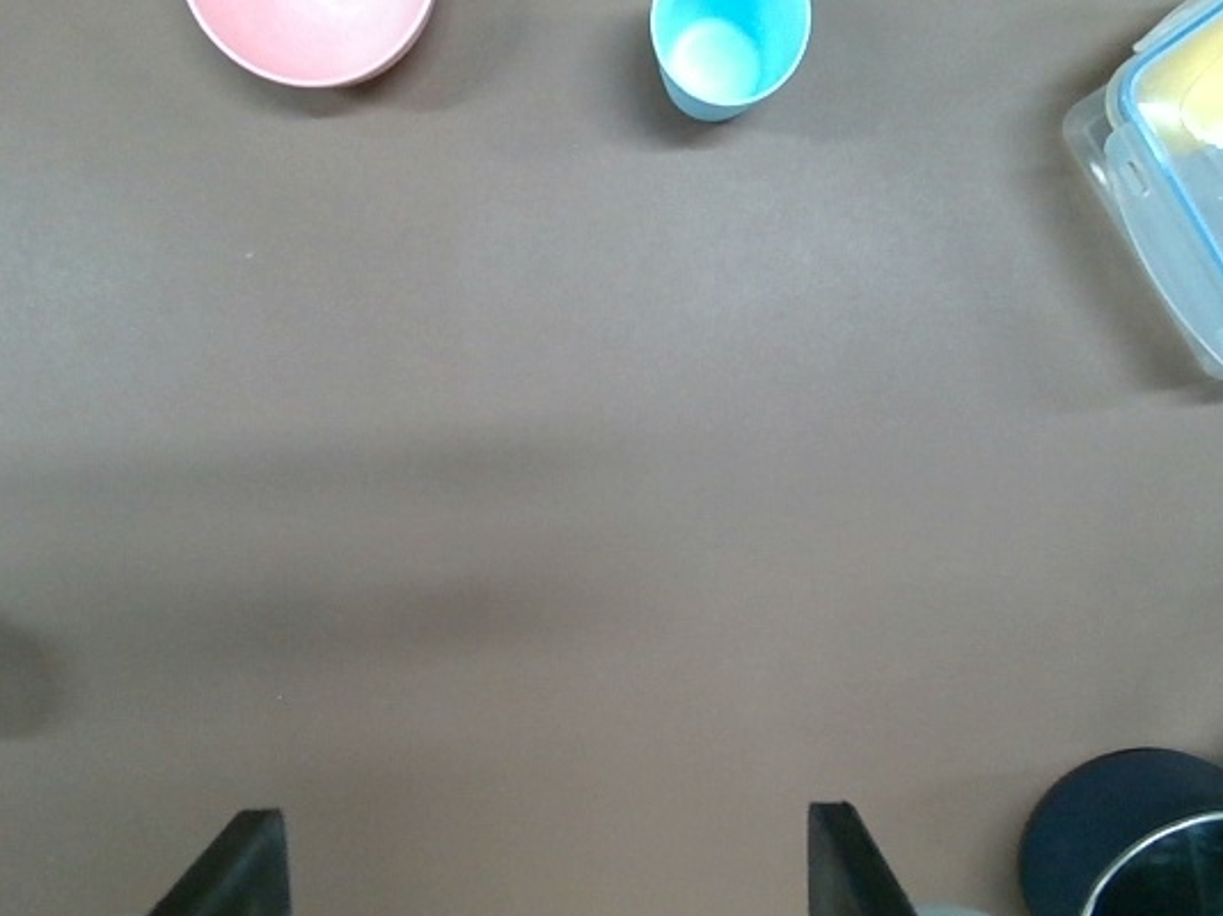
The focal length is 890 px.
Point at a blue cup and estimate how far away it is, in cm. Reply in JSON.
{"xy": [729, 8], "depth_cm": 47.5}
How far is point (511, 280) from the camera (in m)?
0.520
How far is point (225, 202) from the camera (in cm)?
51.4
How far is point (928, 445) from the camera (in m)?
0.535
